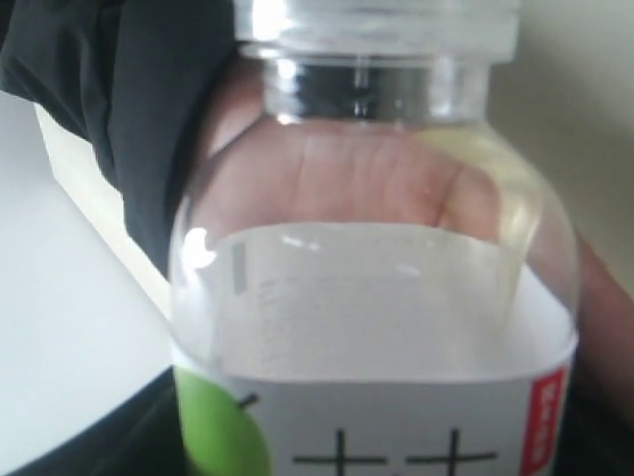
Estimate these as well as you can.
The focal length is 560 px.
### Work out how far the gripper fingertips are from the white-green bottle.
a: 4.2 cm
b: 7.4 cm
a

